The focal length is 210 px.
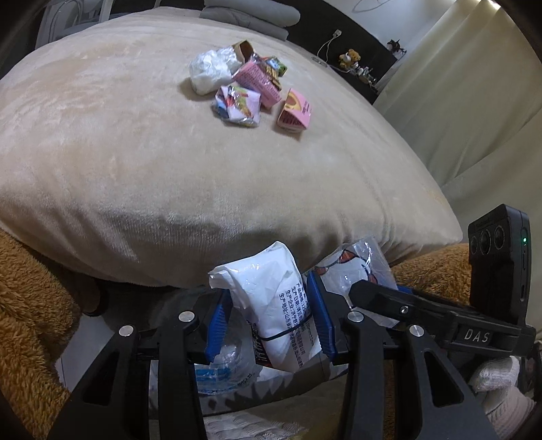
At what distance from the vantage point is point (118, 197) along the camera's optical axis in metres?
0.120

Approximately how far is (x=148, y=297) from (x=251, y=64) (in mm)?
520

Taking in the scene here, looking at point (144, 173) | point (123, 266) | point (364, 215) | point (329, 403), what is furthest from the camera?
point (329, 403)

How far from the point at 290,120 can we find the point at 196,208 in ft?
0.511

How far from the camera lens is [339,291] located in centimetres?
13.1

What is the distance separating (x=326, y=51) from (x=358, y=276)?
2.209 metres

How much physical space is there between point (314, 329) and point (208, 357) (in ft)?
0.202

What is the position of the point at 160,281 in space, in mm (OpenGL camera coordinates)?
(-122, -67, -203)

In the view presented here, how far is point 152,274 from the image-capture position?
18.6cm

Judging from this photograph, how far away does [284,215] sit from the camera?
184 mm

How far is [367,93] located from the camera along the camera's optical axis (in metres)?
1.688

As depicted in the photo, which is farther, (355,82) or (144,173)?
(355,82)

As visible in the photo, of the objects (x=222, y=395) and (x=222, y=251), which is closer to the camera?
(x=222, y=251)

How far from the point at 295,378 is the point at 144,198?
63.8cm

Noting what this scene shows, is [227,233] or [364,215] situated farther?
[364,215]

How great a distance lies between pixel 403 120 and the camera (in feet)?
4.595

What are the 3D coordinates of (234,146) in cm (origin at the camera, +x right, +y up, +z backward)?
(-3.4, 6.9, -18.9)

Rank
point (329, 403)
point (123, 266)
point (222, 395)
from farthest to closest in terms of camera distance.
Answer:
1. point (222, 395)
2. point (329, 403)
3. point (123, 266)

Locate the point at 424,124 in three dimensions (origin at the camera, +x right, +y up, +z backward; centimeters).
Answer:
(119.6, 76.3, -120.1)

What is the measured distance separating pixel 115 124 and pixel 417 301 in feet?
0.870

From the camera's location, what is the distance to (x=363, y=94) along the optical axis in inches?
66.90

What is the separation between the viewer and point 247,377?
1.136 ft

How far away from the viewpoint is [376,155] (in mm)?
377
